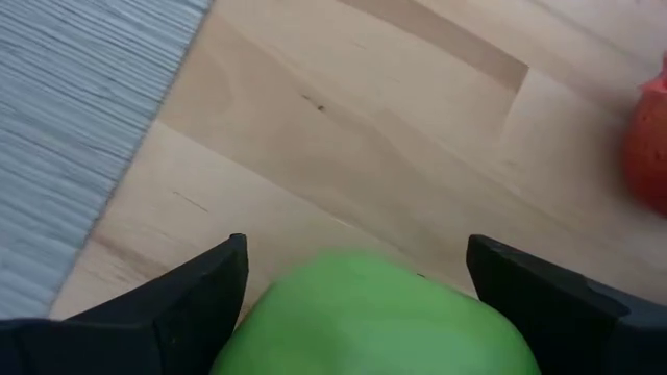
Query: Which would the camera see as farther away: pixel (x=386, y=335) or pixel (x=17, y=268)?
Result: Pixel (x=17, y=268).
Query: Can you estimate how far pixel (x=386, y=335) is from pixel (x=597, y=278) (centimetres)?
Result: Roughly 12.2cm.
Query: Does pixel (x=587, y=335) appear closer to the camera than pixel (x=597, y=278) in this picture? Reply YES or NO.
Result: YES.
